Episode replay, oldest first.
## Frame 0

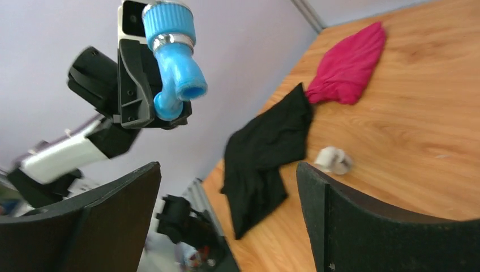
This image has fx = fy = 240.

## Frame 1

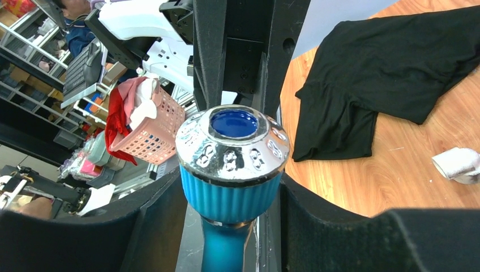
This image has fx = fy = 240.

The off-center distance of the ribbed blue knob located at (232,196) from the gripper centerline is 0.4 centimetres right.
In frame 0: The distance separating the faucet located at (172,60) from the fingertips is 8.1 centimetres.
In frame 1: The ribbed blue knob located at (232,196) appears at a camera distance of 7.4 centimetres.
